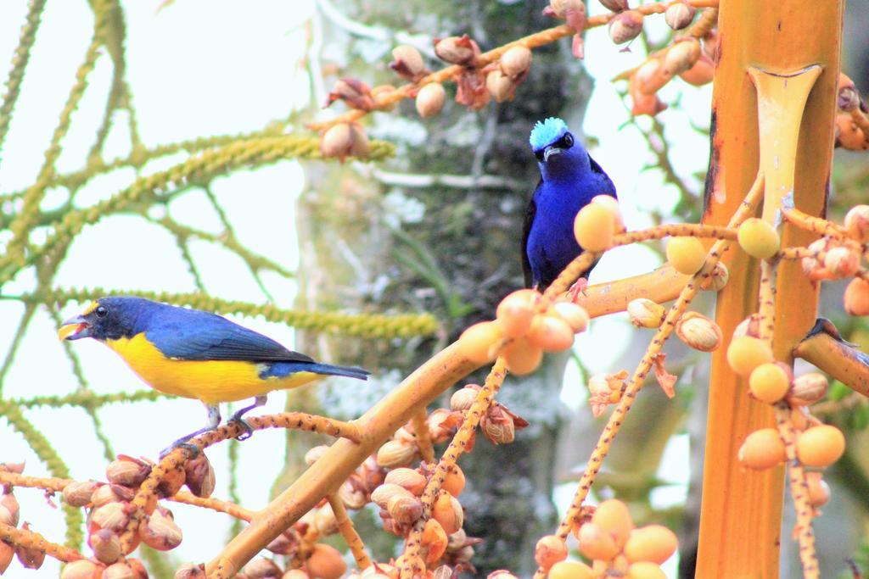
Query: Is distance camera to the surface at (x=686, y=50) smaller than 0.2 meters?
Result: No.
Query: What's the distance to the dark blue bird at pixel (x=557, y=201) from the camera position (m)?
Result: 0.630 meters.
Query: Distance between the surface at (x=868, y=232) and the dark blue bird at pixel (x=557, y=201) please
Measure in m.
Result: 0.280 meters.
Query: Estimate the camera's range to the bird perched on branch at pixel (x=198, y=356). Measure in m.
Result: 0.561 meters.
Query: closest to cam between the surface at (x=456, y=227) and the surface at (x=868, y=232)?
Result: The surface at (x=868, y=232).
